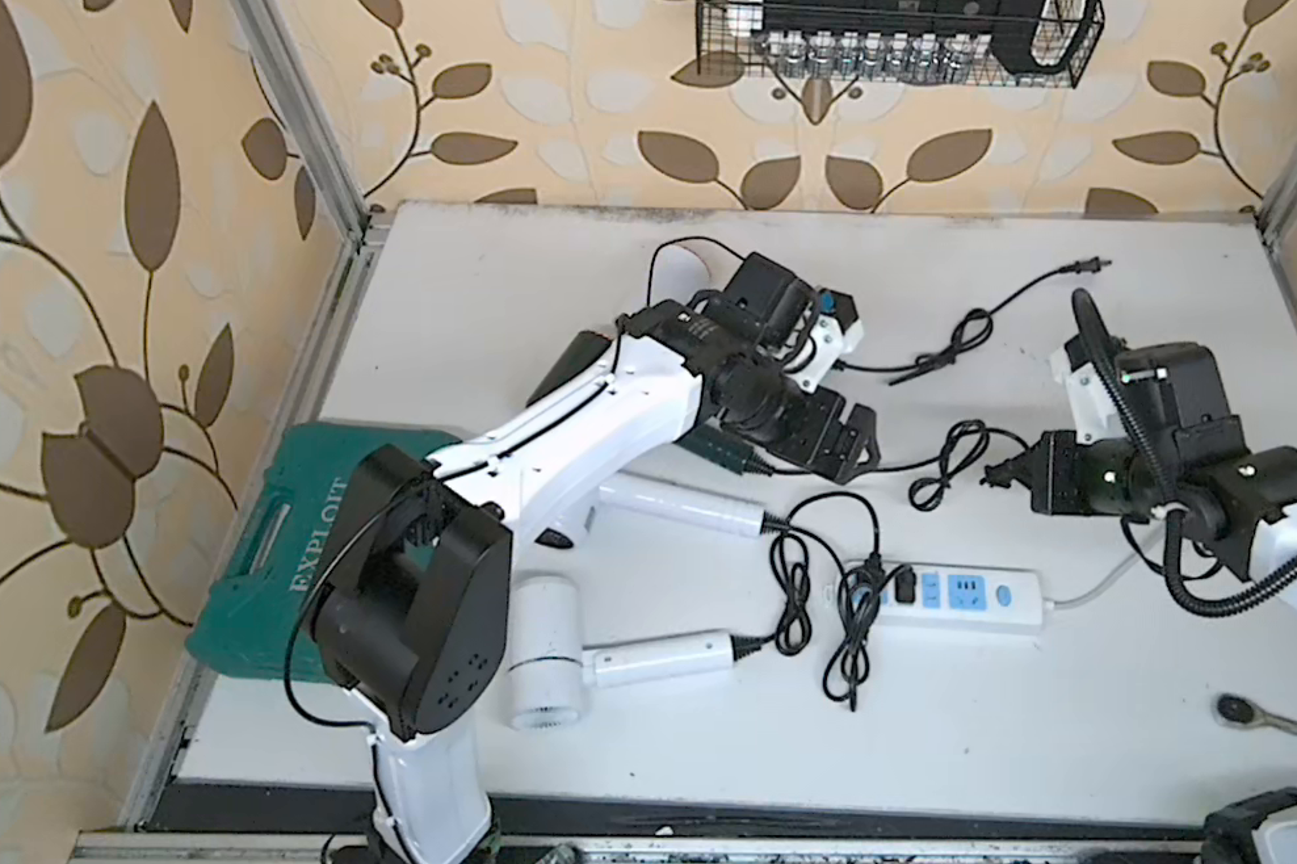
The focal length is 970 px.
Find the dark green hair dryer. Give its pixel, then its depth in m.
(723, 448), 0.978 m
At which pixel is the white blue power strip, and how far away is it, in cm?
(973, 596), 88.7 cm
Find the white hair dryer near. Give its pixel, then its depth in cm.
(549, 671), 82.2 cm
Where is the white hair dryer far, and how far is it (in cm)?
(974, 328), 111.0 cm
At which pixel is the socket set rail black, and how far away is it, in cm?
(1033, 4), 85.1 cm
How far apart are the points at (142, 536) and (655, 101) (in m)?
0.68
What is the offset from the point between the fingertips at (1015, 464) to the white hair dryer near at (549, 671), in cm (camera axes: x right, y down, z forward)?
-40.5, 17.1, -3.4
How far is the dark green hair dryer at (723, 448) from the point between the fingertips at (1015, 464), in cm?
28.9
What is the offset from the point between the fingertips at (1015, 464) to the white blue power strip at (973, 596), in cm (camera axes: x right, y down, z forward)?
-3.0, 12.7, 3.2
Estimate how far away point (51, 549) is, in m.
0.76
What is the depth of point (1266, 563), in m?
0.56
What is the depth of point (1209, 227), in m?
1.22
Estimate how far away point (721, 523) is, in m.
0.94
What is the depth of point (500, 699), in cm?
83.2
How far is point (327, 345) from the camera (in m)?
1.15
